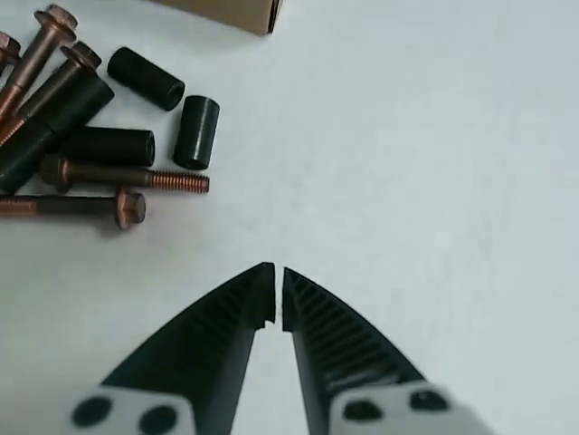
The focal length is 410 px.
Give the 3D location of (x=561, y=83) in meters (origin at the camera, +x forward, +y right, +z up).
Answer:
(0.258, 0.167, 0.085)

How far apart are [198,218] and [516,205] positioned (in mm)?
177

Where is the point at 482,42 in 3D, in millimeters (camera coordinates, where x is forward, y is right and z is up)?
(256, 115, 110)

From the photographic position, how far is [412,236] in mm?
220

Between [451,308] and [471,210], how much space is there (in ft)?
0.18

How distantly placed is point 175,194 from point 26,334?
91 millimetres

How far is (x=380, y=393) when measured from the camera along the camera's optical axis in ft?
0.26

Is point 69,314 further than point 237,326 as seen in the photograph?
Yes

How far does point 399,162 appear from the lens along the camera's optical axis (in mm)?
228

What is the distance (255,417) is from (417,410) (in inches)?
5.39

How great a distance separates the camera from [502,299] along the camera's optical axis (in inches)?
8.67

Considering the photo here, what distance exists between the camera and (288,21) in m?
0.24

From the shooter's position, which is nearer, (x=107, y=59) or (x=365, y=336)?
(x=365, y=336)

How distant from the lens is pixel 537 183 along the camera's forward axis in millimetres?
239

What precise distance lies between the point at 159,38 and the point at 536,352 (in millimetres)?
262

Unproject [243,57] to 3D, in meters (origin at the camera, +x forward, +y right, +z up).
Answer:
(0.227, -0.030, 0.089)

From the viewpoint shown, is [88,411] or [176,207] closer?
[88,411]

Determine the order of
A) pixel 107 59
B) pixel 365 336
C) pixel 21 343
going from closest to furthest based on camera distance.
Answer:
pixel 365 336 → pixel 21 343 → pixel 107 59

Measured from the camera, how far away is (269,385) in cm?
19.4

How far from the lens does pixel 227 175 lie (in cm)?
21.1

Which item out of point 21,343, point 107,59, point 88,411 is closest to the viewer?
point 88,411

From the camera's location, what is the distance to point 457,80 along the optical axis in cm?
24.6
